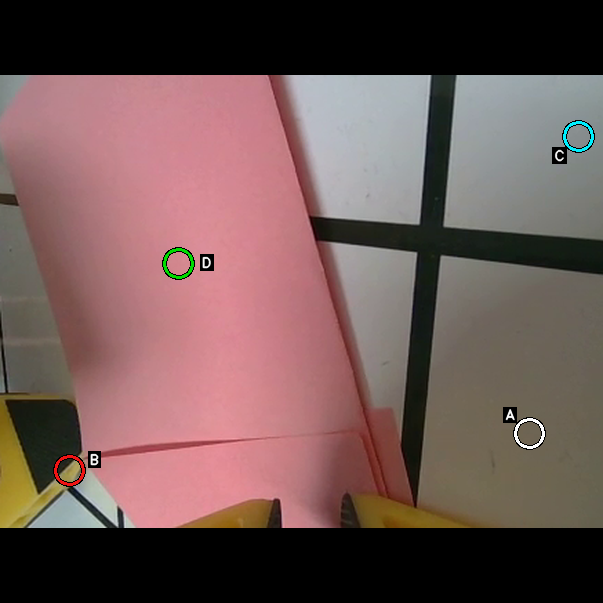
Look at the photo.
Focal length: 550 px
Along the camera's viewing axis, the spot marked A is 7.2 centimeters out.
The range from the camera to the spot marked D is 12.1 centimeters.
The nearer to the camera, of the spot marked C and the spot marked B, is the spot marked C.
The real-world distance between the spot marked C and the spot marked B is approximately 15.6 centimeters.
